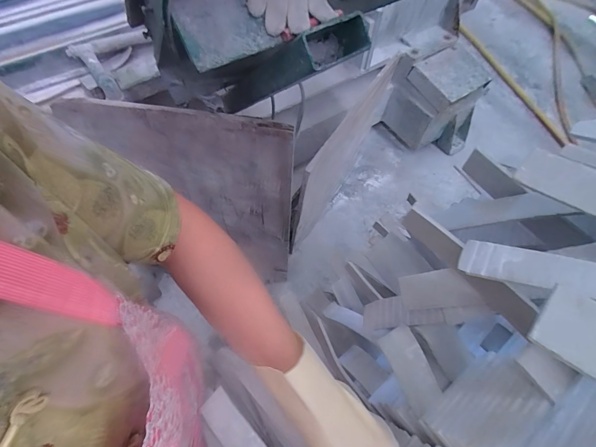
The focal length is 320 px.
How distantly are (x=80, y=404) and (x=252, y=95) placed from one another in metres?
0.606

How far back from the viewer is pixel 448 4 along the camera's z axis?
139.9cm

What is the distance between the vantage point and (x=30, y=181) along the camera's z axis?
0.168 m

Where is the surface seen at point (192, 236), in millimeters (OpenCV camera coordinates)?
(-95, 11, 292)

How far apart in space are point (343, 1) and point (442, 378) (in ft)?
1.667

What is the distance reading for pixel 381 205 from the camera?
1.481 m

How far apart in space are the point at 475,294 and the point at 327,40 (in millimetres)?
426

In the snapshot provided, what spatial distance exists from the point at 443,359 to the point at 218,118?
0.559 metres

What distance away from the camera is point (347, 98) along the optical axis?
1363 millimetres

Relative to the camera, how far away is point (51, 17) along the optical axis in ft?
2.537

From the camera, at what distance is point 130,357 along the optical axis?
187 mm

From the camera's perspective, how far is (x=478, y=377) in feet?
1.013

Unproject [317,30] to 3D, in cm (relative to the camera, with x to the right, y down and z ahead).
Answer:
(2.6, -25.7, 43.0)

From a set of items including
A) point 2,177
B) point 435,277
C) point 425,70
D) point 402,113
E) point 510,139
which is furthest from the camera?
point 510,139

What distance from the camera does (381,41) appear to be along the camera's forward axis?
1319 millimetres

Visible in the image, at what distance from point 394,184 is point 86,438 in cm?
154.1

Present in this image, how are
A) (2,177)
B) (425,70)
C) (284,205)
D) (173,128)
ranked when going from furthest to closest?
(425,70) > (284,205) > (173,128) > (2,177)

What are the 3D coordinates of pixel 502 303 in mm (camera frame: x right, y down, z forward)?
(176, 69, 278)

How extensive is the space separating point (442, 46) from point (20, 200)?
5.326 ft

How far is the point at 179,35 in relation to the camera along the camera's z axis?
38.6 cm

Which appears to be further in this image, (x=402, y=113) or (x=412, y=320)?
(x=402, y=113)

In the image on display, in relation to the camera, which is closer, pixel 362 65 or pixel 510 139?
pixel 362 65
